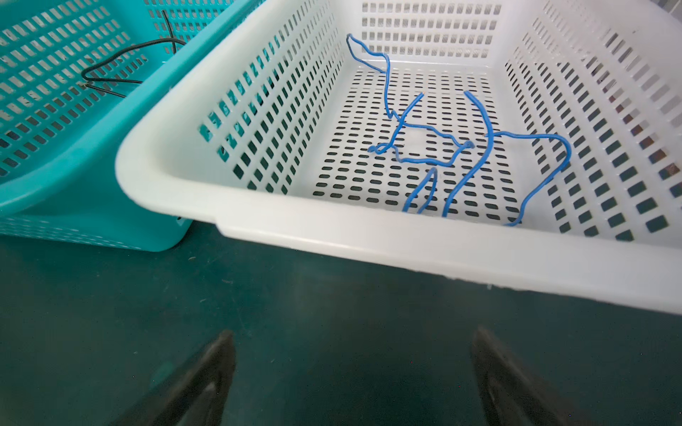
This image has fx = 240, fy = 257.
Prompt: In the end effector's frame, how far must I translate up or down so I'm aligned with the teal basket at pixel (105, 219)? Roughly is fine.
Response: You'd move 2 cm up.

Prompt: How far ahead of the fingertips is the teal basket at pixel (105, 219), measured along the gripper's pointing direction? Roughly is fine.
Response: Roughly 6 cm.

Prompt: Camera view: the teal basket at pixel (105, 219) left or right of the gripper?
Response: Looks like left.

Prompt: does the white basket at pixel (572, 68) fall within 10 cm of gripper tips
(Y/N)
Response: N

